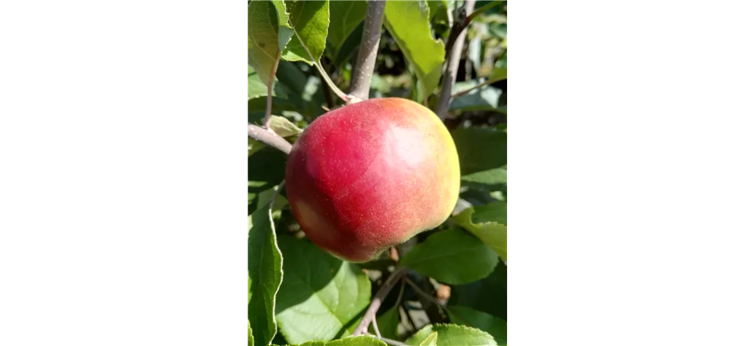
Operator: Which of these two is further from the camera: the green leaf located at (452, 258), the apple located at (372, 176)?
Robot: The green leaf
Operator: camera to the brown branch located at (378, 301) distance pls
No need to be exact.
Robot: 370 mm
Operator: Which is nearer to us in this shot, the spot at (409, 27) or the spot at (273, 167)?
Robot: The spot at (409, 27)
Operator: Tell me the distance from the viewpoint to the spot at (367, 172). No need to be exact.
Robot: 286 mm
